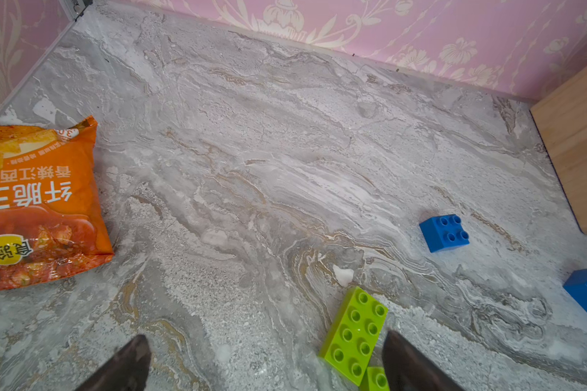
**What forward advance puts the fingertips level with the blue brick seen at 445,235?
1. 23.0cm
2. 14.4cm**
2

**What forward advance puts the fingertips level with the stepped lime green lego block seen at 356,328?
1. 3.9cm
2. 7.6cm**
2

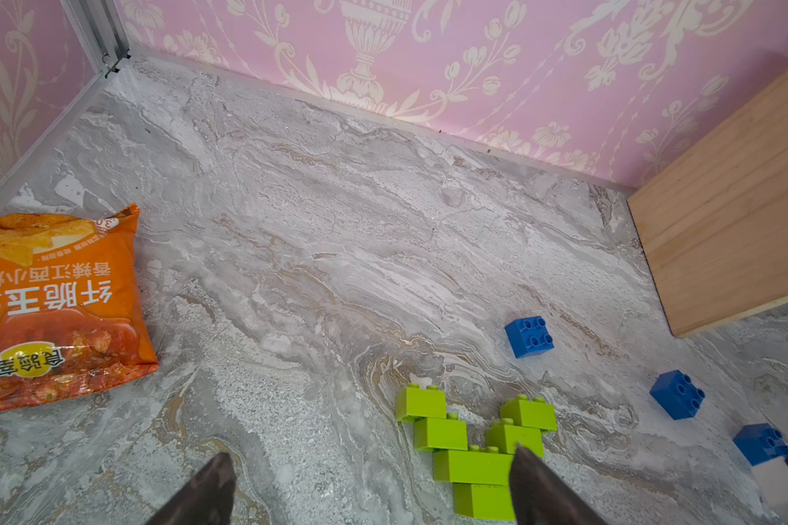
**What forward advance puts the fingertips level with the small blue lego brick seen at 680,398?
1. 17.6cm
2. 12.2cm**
1

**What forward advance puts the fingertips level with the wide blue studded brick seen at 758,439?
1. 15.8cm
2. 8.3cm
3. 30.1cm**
1

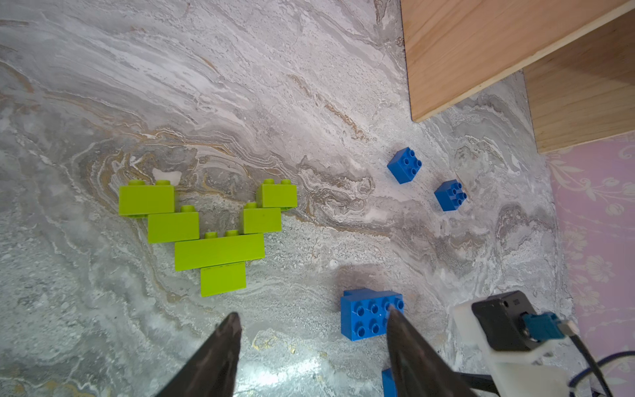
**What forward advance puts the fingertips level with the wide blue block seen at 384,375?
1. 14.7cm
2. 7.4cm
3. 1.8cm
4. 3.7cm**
2

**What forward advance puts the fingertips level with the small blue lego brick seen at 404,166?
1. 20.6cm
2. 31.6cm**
1

